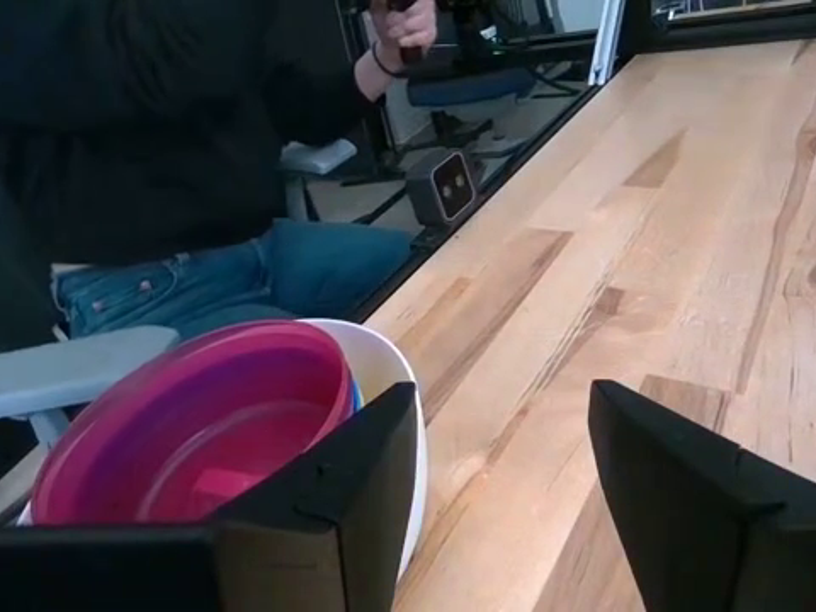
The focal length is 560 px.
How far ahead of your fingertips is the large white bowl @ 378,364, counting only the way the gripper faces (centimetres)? 13.3
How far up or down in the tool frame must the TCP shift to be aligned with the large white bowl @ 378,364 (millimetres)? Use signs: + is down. +58
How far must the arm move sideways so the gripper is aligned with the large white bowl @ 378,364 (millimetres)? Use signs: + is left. +48
